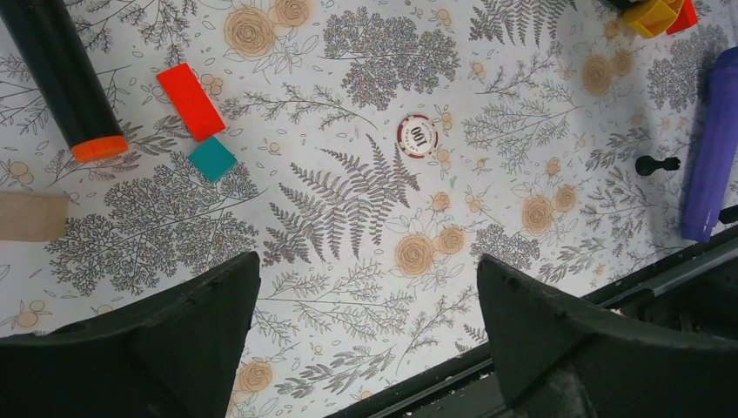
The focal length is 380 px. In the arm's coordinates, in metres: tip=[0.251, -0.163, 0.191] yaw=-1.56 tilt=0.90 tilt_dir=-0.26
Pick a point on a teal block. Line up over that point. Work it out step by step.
Teal block: pixel (211, 158)
Where the gripper would land: (301, 231)
Gap right in the image ~ -0.070 m
Gap up in the image ~ 0.057 m
Image right, in the arm's axes = (cos(yaw), sin(yaw)) = (cos(-1.56), sin(-1.56)) = (0.011, -1.000)
Image up, in the arm's axes = (-sin(yaw), cos(yaw)) = (1.000, 0.011)
Move = gap right * image right + gap up * image up = -0.070 * (0.011, -1.000) + 0.057 * (1.000, 0.011) = (0.056, 0.071) m
New position = tip + move = (0.251, -0.163) + (0.056, 0.071) = (0.307, -0.092) m
Distance to move = sqrt(0.056**2 + 0.071**2) = 0.090 m
Lined up to begin with (within 0.02 m)? 0.090 >= 0.02, so no
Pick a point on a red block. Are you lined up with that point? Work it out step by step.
Red block: pixel (177, 80)
Where the gripper would land: (301, 231)
Gap right in the image ~ -0.093 m
Gap up in the image ~ 0.113 m
Image right, in the arm's axes = (cos(yaw), sin(yaw)) = (cos(-1.56), sin(-1.56)) = (0.011, -1.000)
Image up, in the arm's axes = (-sin(yaw), cos(yaw)) = (1.000, 0.011)
Move = gap right * image right + gap up * image up = -0.093 * (0.011, -1.000) + 0.113 * (1.000, 0.011) = (0.112, 0.094) m
New position = tip + move = (0.251, -0.163) + (0.112, 0.094) = (0.363, -0.069) m
Distance to move = sqrt(0.112**2 + 0.094**2) = 0.146 m
Lined up (within 0.02 m)? 0.146 >= 0.02, so no
